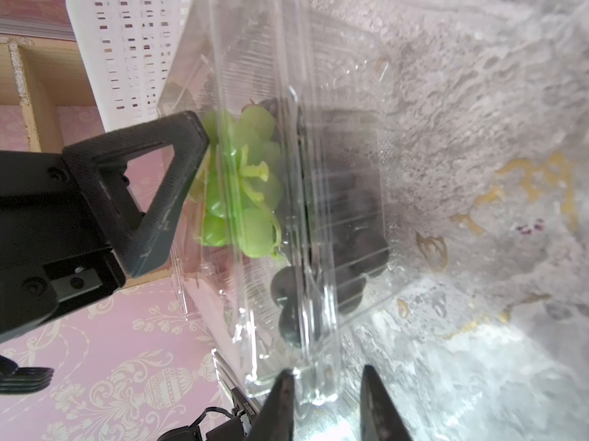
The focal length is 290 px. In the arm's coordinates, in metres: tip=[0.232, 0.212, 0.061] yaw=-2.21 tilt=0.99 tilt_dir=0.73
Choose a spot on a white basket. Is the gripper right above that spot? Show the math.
White basket: pixel (129, 7)
Going straight down, the gripper lands at: (428, 326)
Gap right in the image ~ -0.204 m
Gap up in the image ~ 0.151 m
Image right, in the arm's axes = (cos(yaw), sin(yaw)) = (cos(-2.21), sin(-2.21)) = (-0.597, -0.803)
Image up, in the arm's axes = (-sin(yaw), cos(yaw)) = (0.803, -0.597)
Move = gap right * image right + gap up * image up = -0.204 * (-0.597, -0.803) + 0.151 * (0.803, -0.597) = (0.243, 0.074) m
Target = tip + move = (0.232, 0.212) + (0.243, 0.074) = (0.475, 0.286) m
Length of the move = sqrt(0.243**2 + 0.074**2) = 0.254 m
Lined up (within 0.02 m)? 0.254 >= 0.02, so no
